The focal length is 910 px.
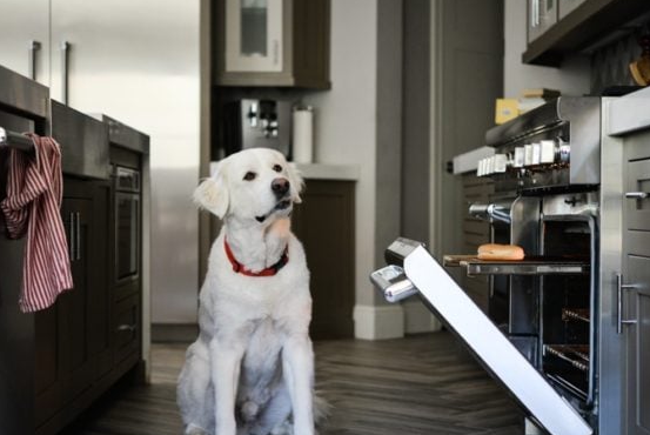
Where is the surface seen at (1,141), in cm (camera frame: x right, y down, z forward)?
(-70, -16, 196)

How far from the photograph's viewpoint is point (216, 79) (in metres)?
5.63

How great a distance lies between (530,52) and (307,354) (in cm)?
224

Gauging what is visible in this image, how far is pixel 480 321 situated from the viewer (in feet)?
7.07

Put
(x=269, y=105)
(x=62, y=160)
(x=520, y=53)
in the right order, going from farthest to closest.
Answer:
1. (x=269, y=105)
2. (x=520, y=53)
3. (x=62, y=160)

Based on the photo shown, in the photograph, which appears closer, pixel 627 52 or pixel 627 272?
pixel 627 272

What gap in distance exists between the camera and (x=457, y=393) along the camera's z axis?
394 cm

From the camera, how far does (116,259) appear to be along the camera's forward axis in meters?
3.63

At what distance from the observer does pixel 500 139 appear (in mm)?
3394

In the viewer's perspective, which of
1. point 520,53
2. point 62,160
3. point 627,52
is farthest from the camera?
point 520,53

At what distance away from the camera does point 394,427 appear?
3.29 m

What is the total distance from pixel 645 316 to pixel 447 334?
3705 mm

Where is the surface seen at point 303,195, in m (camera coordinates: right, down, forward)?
(-0.13, -0.13, 5.48)

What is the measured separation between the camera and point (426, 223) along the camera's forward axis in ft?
20.0

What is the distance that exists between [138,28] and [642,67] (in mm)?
3019

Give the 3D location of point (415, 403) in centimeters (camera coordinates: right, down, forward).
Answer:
(37, 76, 372)

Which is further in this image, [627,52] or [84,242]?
[627,52]

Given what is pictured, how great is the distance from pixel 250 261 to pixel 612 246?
1.09 meters

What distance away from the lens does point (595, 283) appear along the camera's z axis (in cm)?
235

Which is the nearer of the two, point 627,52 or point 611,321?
point 611,321

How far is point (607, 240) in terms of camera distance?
233 cm

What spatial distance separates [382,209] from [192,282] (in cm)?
128

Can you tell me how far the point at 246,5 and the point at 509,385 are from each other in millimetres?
3952
